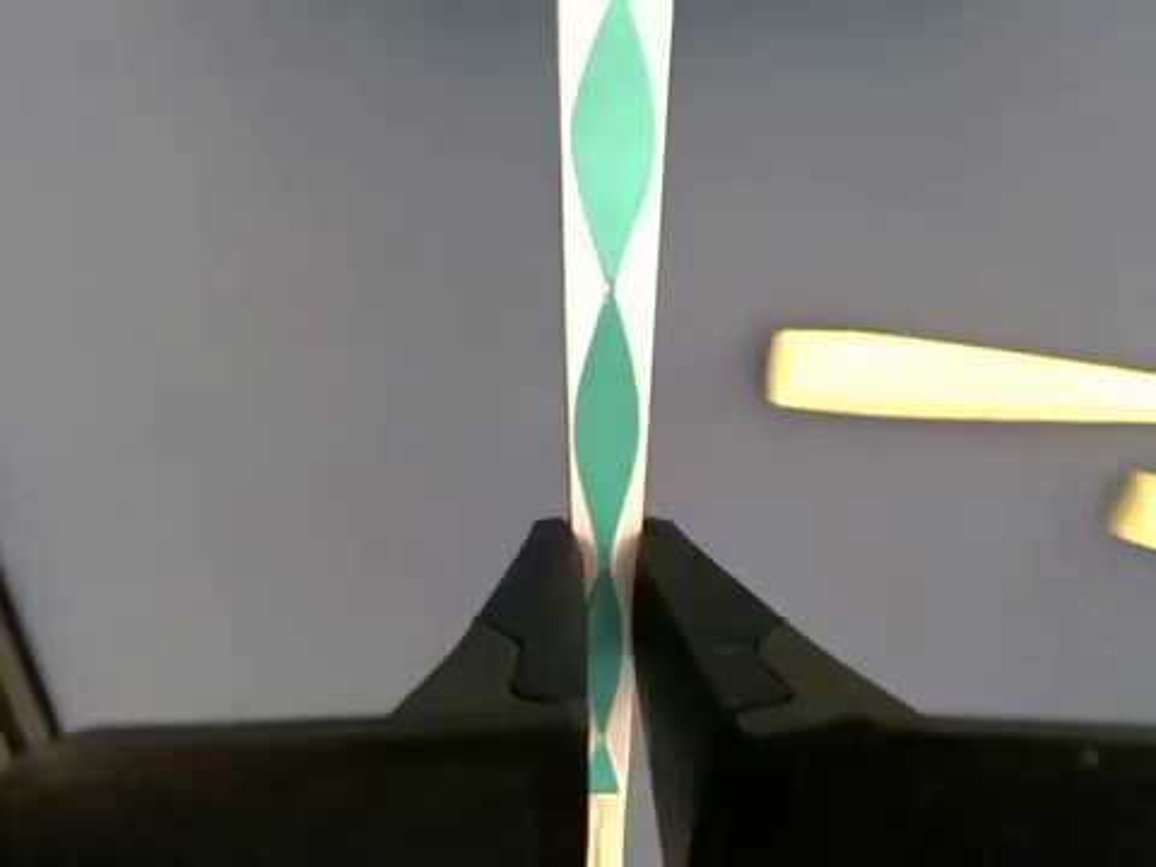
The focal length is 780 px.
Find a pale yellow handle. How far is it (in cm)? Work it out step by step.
Pixel: (841, 372)
Opposite edges: (995, 419), (1000, 350)
Span in pixels = √((1000 − 995)² + (419 − 350)²) = 69 px
Real span ≈ 1.7 cm
Depth = focal length × real span / span in pixels = 780 × 1.7 / 69 = 19.2 cm
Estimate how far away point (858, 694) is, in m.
0.06
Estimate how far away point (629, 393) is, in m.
0.10
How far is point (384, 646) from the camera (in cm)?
22.1
